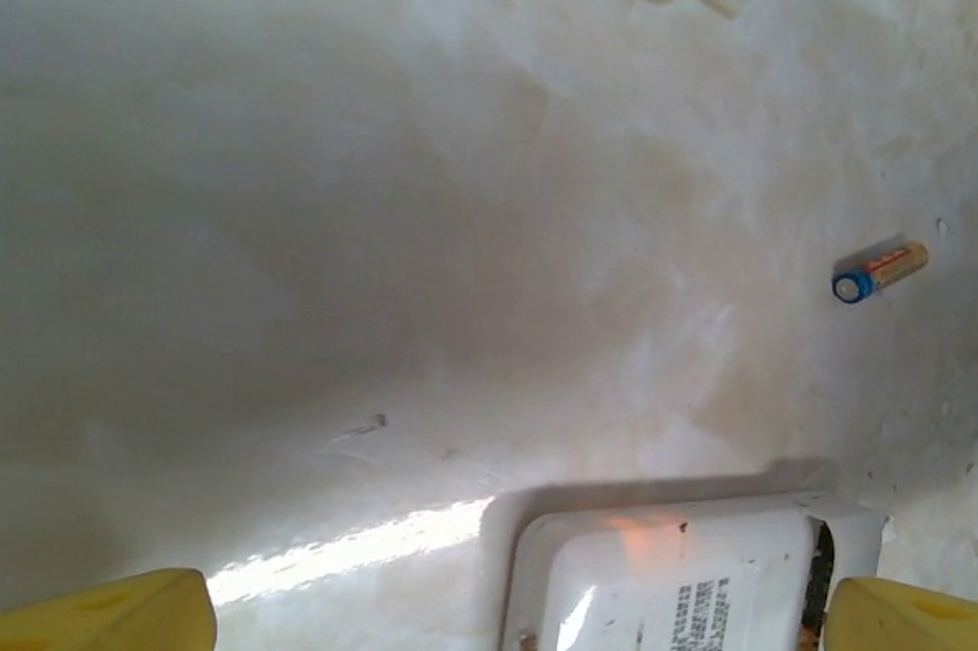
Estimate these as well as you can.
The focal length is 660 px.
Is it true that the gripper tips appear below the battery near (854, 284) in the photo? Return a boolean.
true
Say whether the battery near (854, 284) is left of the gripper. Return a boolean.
false
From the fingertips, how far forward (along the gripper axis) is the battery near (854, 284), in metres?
0.122 metres
